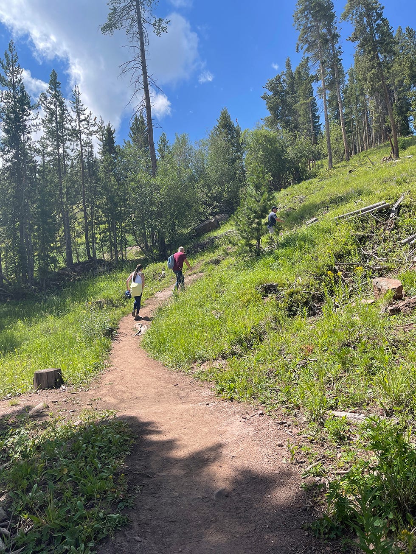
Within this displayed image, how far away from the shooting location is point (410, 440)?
2689mm

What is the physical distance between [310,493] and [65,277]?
81.1 ft

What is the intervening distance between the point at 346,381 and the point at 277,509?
1.90 meters

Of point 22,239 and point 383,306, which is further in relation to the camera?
point 22,239

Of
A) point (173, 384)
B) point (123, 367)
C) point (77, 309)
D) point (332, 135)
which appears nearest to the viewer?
point (173, 384)

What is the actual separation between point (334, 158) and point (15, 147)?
35.7 metres

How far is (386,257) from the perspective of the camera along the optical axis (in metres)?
6.99

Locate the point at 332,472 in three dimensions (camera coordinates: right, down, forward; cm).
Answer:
(111, 174, 270)

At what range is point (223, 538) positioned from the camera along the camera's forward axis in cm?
229

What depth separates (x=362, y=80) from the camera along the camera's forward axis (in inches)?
1019

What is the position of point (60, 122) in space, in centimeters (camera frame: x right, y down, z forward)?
(-1314, -1375, 2709)

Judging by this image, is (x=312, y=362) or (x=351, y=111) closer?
(x=312, y=362)

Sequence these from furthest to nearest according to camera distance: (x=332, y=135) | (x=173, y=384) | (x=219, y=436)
(x=332, y=135) > (x=173, y=384) > (x=219, y=436)

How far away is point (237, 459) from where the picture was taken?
321 centimetres

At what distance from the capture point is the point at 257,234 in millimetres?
10445

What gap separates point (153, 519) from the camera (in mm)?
2535

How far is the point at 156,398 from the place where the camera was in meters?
5.26

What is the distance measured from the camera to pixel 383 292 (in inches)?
221

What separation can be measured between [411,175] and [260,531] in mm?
12644

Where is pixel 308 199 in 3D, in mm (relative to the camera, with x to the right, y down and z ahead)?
(5249, -4051, 15898)

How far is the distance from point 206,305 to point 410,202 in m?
6.22

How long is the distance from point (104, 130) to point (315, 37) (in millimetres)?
21000

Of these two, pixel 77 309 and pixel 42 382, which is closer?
pixel 42 382
